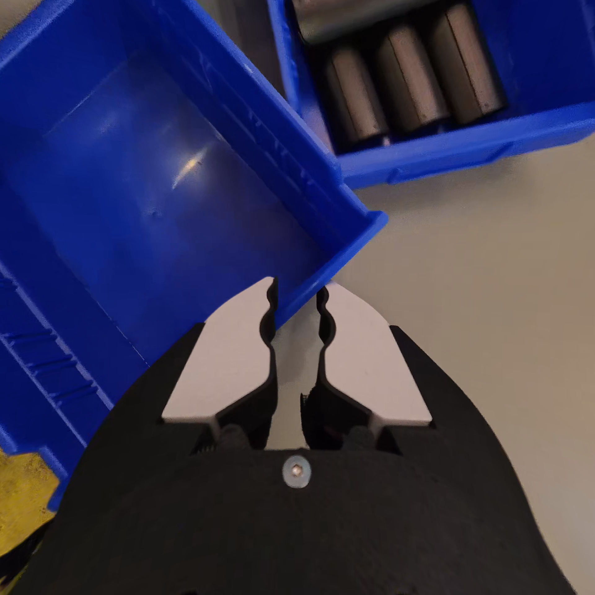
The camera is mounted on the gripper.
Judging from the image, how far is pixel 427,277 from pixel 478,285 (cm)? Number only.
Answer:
4
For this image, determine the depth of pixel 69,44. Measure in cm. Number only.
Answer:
19
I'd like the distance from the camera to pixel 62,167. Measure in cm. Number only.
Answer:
22
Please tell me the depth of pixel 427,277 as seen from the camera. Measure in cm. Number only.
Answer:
21
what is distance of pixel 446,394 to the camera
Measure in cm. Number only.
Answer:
7
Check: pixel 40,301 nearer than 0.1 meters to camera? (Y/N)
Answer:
N.
